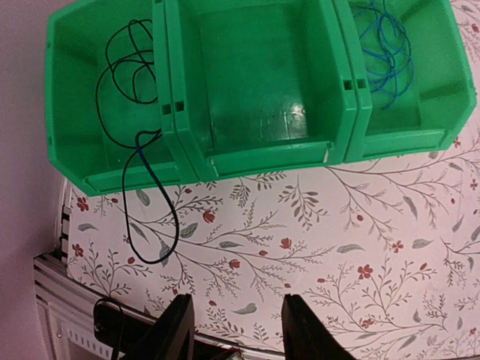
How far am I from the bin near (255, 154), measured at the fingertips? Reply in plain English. The bin near (255, 154) is 4.8 inches away.
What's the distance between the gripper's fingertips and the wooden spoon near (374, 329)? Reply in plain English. This photo doesn't show any wooden spoon.
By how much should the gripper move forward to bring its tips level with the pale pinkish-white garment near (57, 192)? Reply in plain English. I'd need a view that shows the pale pinkish-white garment, and this one doesn't.
